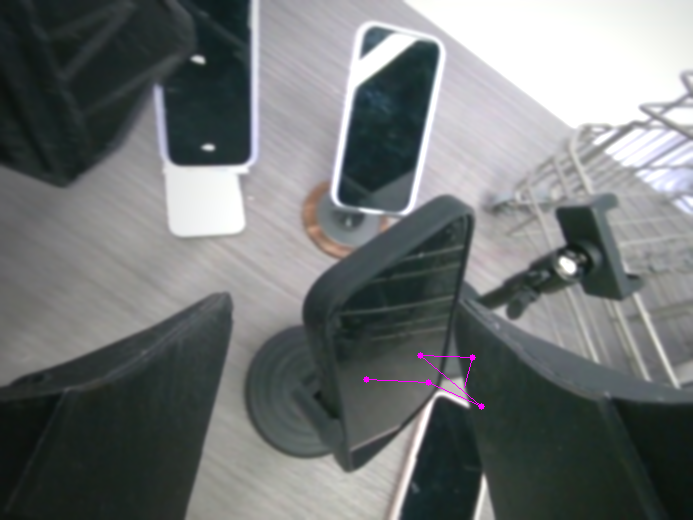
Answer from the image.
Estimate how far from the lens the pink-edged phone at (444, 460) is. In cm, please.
37.9 centimetres.

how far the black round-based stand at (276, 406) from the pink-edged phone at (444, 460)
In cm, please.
16.1 centimetres.

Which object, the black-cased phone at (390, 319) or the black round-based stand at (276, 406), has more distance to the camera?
The black round-based stand.

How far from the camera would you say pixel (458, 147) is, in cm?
54.3 centimetres.

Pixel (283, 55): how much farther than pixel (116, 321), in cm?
16.0 centimetres.

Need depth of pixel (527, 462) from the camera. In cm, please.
8.7 centimetres.

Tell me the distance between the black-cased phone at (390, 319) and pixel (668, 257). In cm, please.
60.3 centimetres.

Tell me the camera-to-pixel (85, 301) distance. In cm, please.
34.6 centimetres.

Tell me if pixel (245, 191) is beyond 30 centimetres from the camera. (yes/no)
Yes.

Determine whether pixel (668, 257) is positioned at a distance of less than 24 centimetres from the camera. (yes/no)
No.

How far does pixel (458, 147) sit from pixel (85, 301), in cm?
44.6 centimetres.

